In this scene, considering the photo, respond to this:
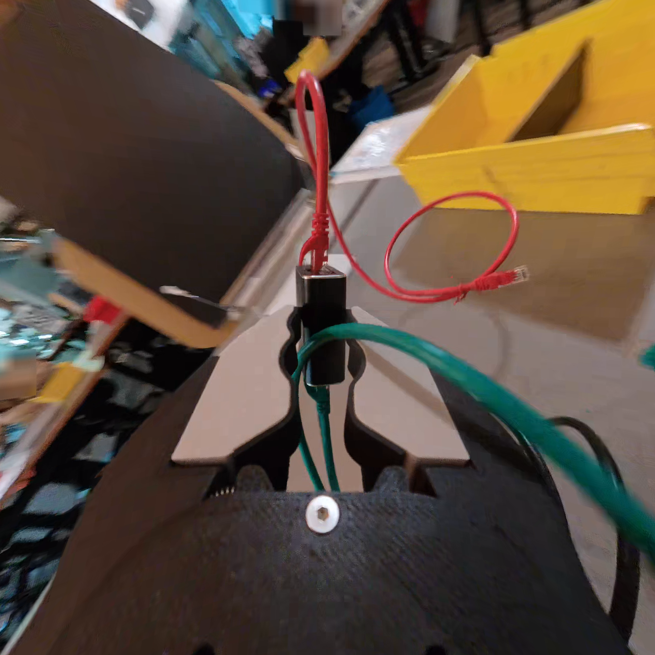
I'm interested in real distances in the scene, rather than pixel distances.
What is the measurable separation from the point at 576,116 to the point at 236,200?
476mm

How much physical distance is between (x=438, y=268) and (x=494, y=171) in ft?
0.416

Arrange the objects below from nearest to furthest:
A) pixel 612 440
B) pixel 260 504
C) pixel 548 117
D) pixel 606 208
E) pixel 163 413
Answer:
pixel 260 504
pixel 163 413
pixel 612 440
pixel 606 208
pixel 548 117

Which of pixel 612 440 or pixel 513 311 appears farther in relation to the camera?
pixel 513 311

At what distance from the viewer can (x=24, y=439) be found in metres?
1.608

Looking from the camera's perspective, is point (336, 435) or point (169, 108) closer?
point (336, 435)

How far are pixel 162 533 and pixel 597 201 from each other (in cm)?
42.2

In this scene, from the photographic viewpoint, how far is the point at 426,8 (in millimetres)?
2474

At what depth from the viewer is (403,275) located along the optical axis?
0.420m

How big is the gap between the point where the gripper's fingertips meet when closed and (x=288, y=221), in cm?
31.0

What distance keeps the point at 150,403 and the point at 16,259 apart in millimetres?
5064

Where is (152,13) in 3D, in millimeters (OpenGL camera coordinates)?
(-2707, 4858, -4246)

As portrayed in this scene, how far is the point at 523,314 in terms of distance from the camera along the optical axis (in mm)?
286

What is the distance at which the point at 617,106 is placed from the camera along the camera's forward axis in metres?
0.339

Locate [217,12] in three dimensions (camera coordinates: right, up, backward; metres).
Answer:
(-1.711, 4.915, -4.287)

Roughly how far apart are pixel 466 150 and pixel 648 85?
0.227 m

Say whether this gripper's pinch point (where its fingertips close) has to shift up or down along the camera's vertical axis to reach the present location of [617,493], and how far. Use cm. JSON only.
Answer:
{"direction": "down", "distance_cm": 4.3}

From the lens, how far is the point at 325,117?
0.400ft

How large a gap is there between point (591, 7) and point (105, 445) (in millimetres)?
3147

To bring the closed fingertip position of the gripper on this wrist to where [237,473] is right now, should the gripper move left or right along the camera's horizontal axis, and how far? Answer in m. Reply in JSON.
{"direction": "left", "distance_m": 0.019}

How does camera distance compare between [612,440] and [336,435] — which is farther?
[336,435]

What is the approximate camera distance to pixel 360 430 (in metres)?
0.070

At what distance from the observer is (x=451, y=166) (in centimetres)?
35.6

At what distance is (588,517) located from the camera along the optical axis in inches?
7.53

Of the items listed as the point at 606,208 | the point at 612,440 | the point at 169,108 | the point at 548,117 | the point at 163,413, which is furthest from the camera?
the point at 169,108

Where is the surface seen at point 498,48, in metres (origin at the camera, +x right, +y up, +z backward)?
(0.245, 0.399, -0.394)

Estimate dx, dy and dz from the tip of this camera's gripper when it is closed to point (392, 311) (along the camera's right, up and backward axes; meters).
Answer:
(0.095, 0.014, -0.253)
